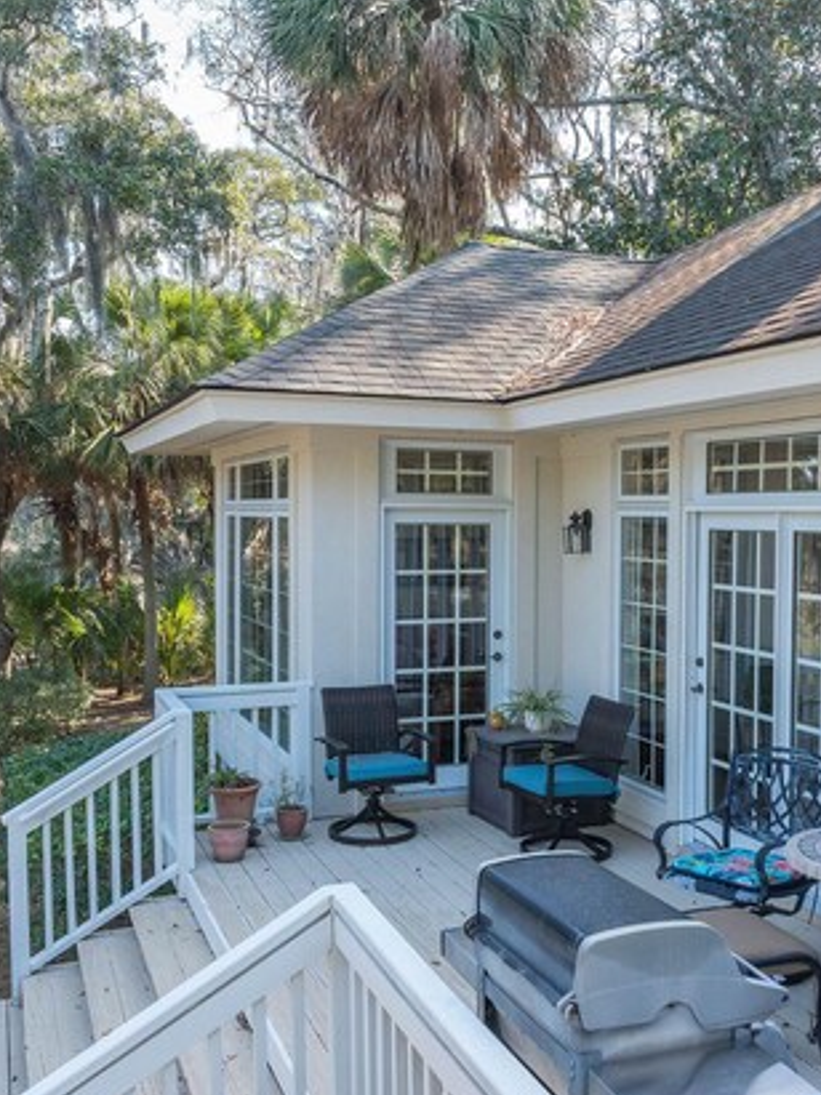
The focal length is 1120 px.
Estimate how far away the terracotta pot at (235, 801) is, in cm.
647.7
